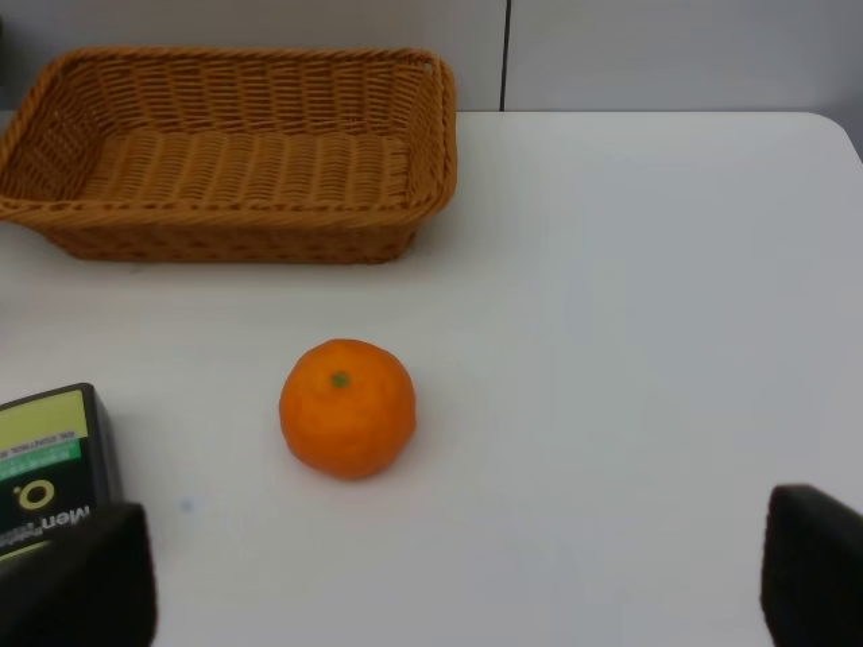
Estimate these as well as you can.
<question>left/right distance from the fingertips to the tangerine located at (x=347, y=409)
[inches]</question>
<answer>1.8 in left, approximately.</answer>
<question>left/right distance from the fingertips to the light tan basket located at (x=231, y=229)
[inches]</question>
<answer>5.0 in left, approximately.</answer>
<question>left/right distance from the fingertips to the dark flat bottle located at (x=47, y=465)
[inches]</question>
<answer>7.5 in left, approximately.</answer>
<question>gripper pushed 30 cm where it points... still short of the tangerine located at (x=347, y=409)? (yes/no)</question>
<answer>No</answer>
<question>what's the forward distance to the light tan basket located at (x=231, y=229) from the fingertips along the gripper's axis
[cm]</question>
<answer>Looks like 39.6 cm.</answer>
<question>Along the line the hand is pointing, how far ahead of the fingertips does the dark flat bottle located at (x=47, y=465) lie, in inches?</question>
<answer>Still 9.8 in.</answer>
